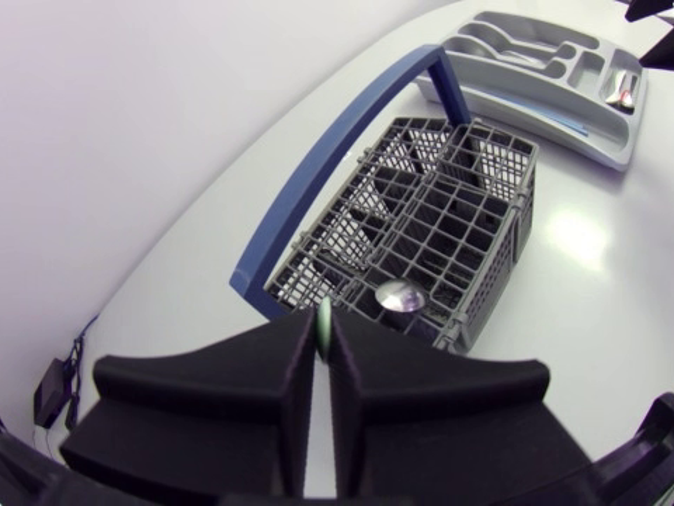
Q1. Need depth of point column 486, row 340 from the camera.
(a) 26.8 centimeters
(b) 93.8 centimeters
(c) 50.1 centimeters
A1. a

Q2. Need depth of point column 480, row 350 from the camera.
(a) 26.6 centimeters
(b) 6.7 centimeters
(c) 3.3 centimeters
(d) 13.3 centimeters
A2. a

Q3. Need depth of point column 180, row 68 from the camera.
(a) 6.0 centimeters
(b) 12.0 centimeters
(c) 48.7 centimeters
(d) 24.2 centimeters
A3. c

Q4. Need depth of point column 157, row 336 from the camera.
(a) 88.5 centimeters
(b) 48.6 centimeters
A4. b

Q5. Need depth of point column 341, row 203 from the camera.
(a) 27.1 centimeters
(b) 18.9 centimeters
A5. a

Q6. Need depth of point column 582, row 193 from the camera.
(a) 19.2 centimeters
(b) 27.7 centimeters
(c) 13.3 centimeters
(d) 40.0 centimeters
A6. b

